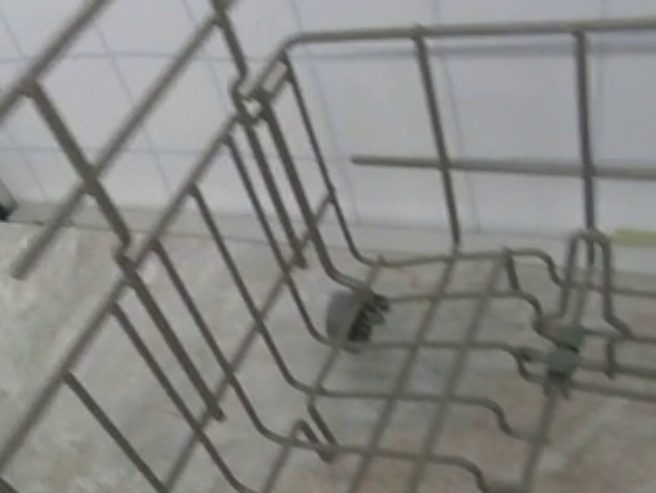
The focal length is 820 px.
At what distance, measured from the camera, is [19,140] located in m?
0.62

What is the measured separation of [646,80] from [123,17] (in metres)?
0.29

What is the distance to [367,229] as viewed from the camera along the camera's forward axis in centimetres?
53.3

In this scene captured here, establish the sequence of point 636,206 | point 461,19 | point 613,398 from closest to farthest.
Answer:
point 613,398 < point 461,19 < point 636,206

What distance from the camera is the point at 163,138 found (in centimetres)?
56.1

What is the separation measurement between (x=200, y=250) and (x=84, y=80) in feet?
0.46

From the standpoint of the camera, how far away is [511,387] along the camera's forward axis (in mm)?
395

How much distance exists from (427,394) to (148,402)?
0.544 feet

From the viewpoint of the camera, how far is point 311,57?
46.9cm

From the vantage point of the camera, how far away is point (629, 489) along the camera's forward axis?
13.61 inches

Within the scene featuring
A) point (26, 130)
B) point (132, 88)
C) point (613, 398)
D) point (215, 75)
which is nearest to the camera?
point (613, 398)

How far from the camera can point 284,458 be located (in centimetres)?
39.2

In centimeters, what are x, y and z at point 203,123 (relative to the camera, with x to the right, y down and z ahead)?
(-8.2, -7.9, 53.7)

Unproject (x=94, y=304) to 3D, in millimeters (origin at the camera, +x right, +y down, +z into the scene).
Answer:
(-155, 39, 531)

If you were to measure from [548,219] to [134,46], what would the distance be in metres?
0.27

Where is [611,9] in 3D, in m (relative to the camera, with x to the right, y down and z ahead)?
(0.126, -0.105, 0.391)

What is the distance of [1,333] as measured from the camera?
53.4cm

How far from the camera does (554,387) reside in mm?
356

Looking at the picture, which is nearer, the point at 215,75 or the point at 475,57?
the point at 475,57

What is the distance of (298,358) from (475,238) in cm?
13.3

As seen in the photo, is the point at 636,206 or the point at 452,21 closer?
the point at 452,21

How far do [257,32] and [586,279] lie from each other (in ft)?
0.74
